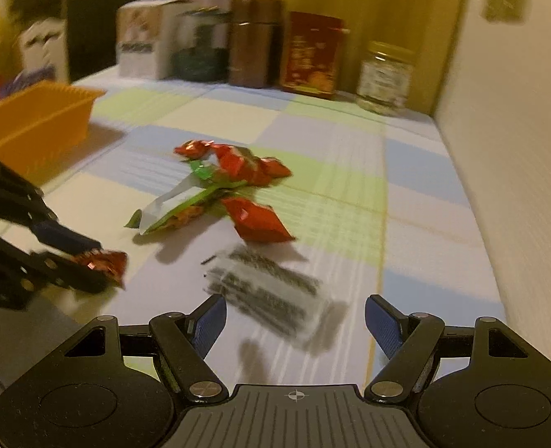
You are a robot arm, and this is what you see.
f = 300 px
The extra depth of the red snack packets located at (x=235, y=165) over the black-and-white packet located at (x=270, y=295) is 10.8 cm.
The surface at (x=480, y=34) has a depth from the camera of 36.3 cm.
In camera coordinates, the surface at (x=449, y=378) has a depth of 5.4 cm.
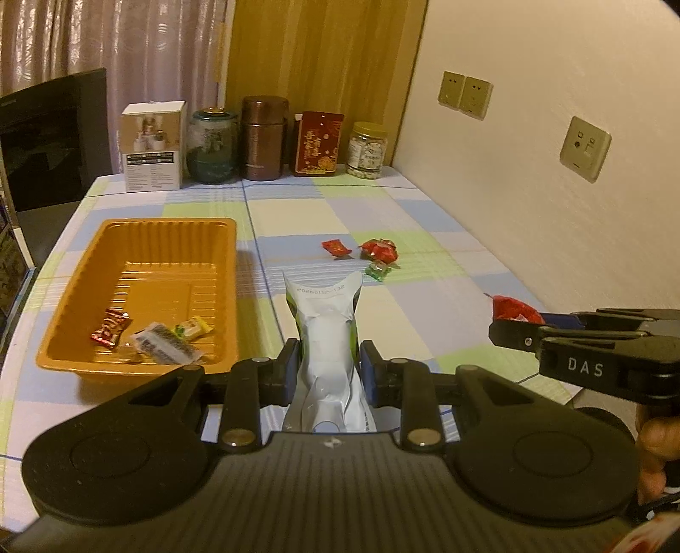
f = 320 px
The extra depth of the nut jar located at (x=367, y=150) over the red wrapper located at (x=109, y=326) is 47.1 cm.
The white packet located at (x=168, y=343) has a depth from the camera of 30.3 cm.
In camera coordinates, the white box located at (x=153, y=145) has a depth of 55.4 cm.
